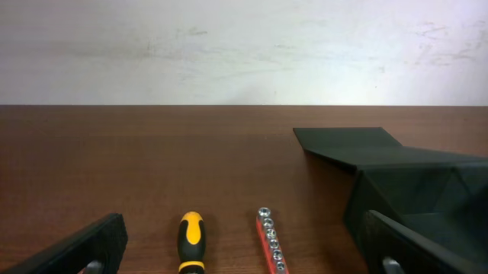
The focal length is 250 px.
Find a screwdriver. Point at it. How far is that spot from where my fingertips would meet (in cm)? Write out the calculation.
Where the fingertips would meet: at (242, 225), depth ≈ 9.5 cm
Screwdriver: at (192, 230), depth ≈ 25.7 cm
Ahead = object depth - fingertip depth = 25.7 - 9.5 = 16.2 cm
Right of the fingertips ≈ -5.3 cm
Down from the fingertips ≈ 6.4 cm
Total distance = √(ahead² + right² + down²) = √(16.2² + (-5.3)² + 6.4²) = 18.2 cm
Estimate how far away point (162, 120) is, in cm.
53.4
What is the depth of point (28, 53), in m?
0.51
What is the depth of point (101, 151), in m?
0.42
